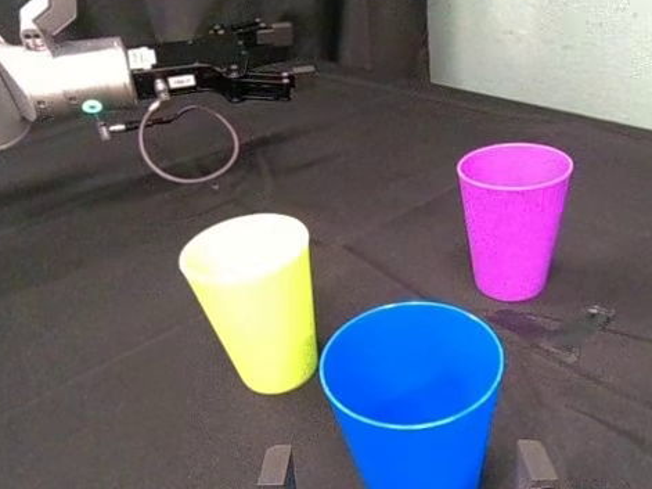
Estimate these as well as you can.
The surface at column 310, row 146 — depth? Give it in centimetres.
Roughly 61cm from the viewpoint.
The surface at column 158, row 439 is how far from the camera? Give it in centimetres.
It's about 28cm away.
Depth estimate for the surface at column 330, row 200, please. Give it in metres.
About 0.49m.
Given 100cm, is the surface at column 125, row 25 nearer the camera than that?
yes
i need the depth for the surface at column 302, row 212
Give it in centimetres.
Somewhere near 48cm.
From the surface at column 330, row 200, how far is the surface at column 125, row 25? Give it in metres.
Around 0.56m, point to point.
